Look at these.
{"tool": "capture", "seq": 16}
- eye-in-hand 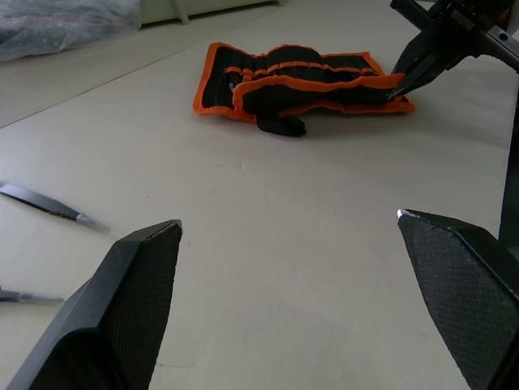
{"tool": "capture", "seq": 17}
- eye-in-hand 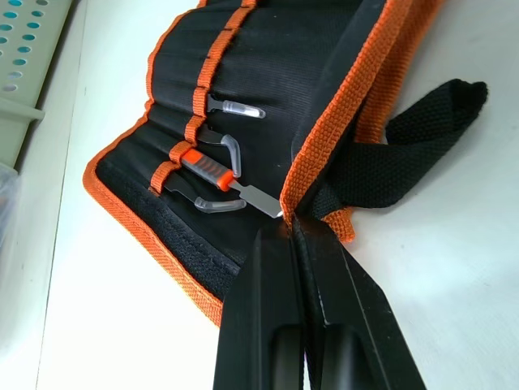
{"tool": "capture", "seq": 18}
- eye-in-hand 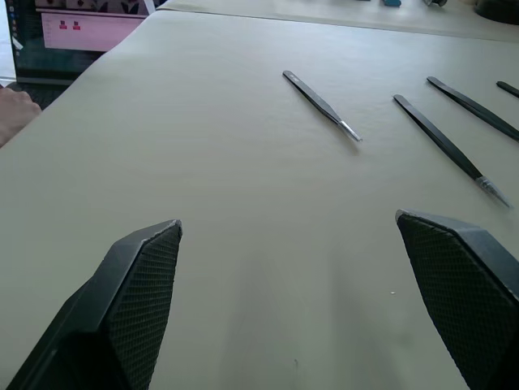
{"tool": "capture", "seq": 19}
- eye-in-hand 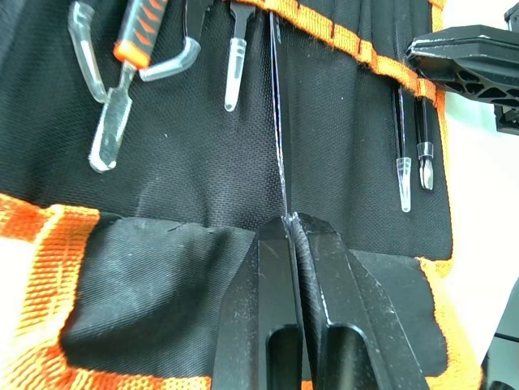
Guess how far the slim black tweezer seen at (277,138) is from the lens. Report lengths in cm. around 11.2 cm
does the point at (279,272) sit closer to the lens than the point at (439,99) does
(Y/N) Y
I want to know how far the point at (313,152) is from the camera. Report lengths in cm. around 11.9 cm
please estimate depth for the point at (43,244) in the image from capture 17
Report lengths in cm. around 23.8 cm
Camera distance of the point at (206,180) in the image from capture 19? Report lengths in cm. around 9.7 cm
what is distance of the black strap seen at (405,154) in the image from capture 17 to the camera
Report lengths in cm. around 9.7 cm
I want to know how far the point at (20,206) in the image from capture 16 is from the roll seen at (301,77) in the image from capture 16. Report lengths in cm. around 22.0 cm
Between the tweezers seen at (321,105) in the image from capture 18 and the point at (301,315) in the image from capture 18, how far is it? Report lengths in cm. around 17.3 cm
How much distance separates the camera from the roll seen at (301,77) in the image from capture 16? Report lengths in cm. around 26.4 cm
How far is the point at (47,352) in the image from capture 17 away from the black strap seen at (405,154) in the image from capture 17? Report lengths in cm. around 22.3 cm
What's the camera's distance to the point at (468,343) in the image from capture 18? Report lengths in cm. around 6.7 cm
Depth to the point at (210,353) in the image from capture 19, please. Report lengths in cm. around 8.6 cm
